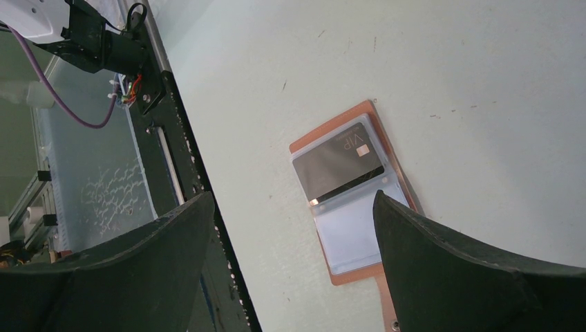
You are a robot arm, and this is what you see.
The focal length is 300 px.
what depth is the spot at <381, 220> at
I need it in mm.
134 millimeters.
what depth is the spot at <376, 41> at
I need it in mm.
297 millimeters.
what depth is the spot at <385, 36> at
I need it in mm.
292 millimeters.
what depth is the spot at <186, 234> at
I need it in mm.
110 millimeters.
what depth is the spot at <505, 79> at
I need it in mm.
235 millimeters.
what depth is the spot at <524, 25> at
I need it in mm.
230 millimeters.
